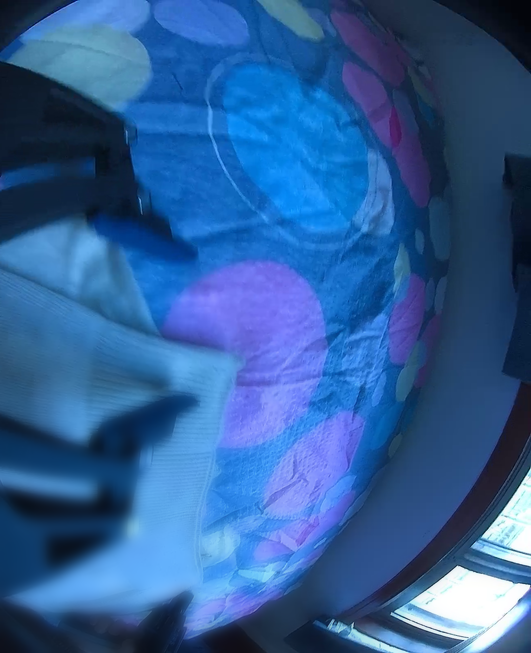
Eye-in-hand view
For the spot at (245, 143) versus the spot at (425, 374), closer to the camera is the spot at (245, 143).
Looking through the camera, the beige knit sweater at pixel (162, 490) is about 137mm away.
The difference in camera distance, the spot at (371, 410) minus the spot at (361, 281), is 74mm.
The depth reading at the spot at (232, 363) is 150mm.
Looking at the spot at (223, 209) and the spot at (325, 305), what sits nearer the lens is the spot at (223, 209).
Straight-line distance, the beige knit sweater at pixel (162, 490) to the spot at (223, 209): 182mm.
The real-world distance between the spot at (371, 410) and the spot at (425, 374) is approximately 201mm.
